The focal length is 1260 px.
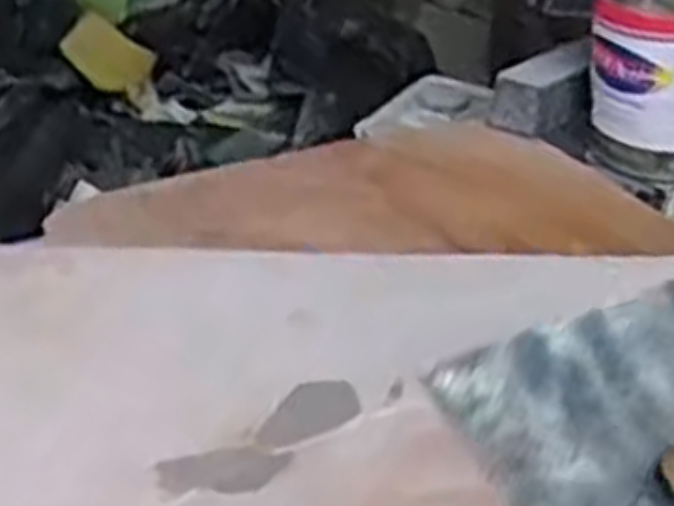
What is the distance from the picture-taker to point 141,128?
5.082 ft

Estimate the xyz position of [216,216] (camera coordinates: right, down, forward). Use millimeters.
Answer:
(-99, -29, 1086)

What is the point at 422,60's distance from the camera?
1608 mm

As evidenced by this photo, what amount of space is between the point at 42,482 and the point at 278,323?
0.534ft

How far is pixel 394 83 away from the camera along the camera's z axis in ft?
5.19

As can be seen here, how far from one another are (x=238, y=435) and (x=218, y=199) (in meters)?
0.48

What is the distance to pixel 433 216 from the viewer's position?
3.630 ft

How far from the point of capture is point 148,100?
1.57 meters

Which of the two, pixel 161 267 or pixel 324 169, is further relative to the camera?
pixel 324 169

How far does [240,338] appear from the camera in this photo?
70.1 cm

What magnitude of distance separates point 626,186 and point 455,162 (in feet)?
0.52

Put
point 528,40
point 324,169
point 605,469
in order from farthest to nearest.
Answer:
point 528,40
point 324,169
point 605,469

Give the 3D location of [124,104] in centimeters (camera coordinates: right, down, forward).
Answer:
(-24.6, -17.2, 156.6)

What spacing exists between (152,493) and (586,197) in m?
0.63

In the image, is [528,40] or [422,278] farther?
[528,40]

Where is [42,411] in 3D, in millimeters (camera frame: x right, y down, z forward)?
(-144, 79, 645)

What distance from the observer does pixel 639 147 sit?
45.07 inches

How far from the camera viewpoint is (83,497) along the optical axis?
0.60 meters

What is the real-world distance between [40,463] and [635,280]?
14.33 inches

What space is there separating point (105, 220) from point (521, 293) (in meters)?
0.46

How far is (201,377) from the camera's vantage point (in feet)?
2.20

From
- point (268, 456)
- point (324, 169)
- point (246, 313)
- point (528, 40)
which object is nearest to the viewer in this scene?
point (268, 456)

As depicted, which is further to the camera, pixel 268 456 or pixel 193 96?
pixel 193 96
